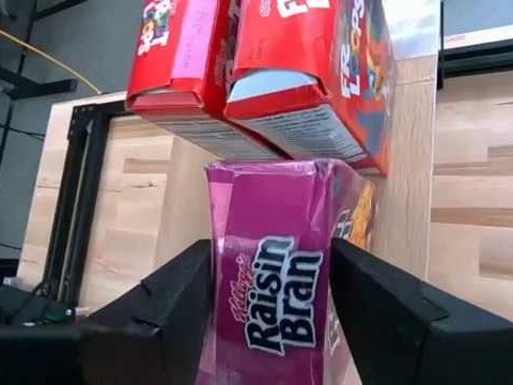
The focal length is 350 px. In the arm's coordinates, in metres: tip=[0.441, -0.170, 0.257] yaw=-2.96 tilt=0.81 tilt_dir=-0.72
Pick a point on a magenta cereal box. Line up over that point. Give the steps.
Magenta cereal box: pixel (279, 283)
Where the gripper would land: (274, 251)
Offset right in the picture ≈ 0.010 m
Offset up in the picture ≈ -0.010 m
Picture right, in the arm's axes = (cos(yaw), sin(yaw)) = (cos(-2.96), sin(-2.96)) = (-0.984, -0.181)
Picture up, in the arm's axes = (-sin(yaw), cos(yaw)) = (0.181, -0.984)
Move = offset right × picture right + offset up × picture up = 0.010 × (-0.984, -0.181) + (-0.010) × (0.181, -0.984) = (-0.012, 0.008) m
New position = tip + move = (0.441, -0.170) + (-0.012, 0.008) = (0.429, -0.162) m
Length of the move = √((-0.012)² + 0.008²) = 0.014 m
Already lined up (within 0.02 m)? 0.014 < 0.02, so yes
